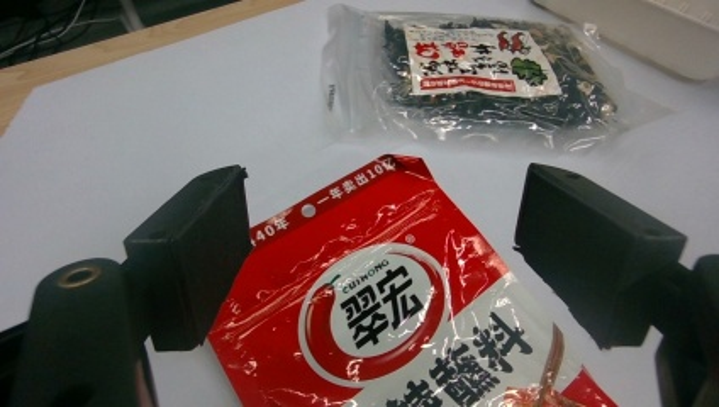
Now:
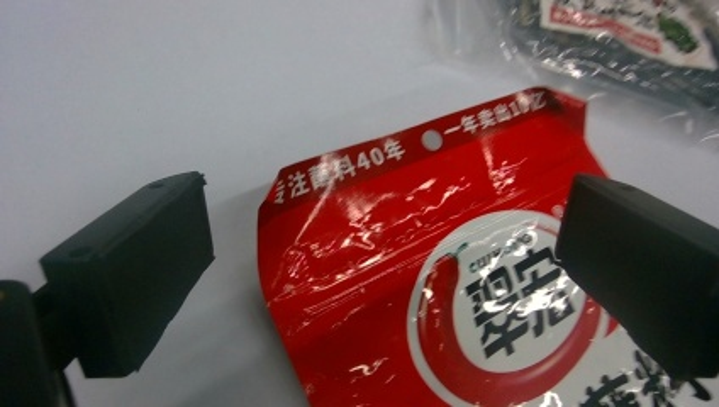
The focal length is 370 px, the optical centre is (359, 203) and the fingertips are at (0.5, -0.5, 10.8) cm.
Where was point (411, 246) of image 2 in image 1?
[299, 284]
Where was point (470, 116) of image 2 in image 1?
[336, 187]
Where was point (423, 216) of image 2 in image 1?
[306, 264]
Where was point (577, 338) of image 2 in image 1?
[426, 325]
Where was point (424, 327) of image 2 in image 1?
[310, 335]
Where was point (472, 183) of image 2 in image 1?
[341, 234]
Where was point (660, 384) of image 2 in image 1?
[496, 347]
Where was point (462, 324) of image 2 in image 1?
[338, 329]
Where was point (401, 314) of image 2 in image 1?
[294, 329]
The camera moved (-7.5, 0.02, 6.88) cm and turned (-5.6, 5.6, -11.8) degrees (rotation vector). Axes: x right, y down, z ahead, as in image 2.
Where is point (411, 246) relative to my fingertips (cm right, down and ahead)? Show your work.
Match in image 1: (299, 284)
Lens distortion: small
Corrected for the turn = (299, 284) rotated by (5.6, -5.6, 11.8) degrees = (251, 231)
Parallax in x = 251 − 411 = -160 px
Pixels from centre = 251 − 359 = -108 px
Depth = (focal length × move right − pixels from centre × move ahead) ÷ parallax = (370 × (-7.5) − (-108) × 6.88) ÷ (-160) = (-2775 − (-743.04)) ÷ (-160) = -2031.96 ÷ (-160) = 12.7 cm
Right of the camera = (x − centre x) × depth ÷ focal length = (411 − 359) × 12.7 ÷ 370 = 1.8 cm
Down from the camera = (y − centre y) × depth ÷ focal length = (246 − 203) × 12.7 ÷ 370 = 1.5 cm
Offset = (right, down, depth) − fingertips = (1.8, 1.5, 12.7) − (0.5, -0.5, 10.8) = (1.3, 2.0, 1.9) cm
Is that point where the fingertips would close? no
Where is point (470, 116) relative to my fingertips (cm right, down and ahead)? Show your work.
Match in image 1: (336, 187)
Lens distortion: small
Corrected for the turn = (336, 187) rotated by (5.6, -5.6, 11.8) degrees = (307, 142)
Parallax in x = 307 − 470 = -163 px
Pixels from centre = 307 − 359 = -52 px
Depth = (focal length × move right − pixels from centre × move ahead) ÷ parallax = (370 × (-7.5) − (-52) × 6.88) ÷ (-163) = (-2775 − (-357.76)) ÷ (-163) = -2417.24 ÷ (-163) = 14.8 cm
Right of the camera = (x − centre x) × depth ÷ focal length = (470 − 359) × 14.8 ÷ 370 = 4.4 cm
Down from the camera = (y − centre y) × depth ÷ focal length = (116 − 203) × 14.8 ÷ 370 = -3.5 cm
Offset = (right, down, depth) − fingertips = (4.4, -3.5, 14.8) − (0.5, -0.5, 10.8) = (3.9, -3.0, 4.0) cm
Is that point where the fingertips would close? no
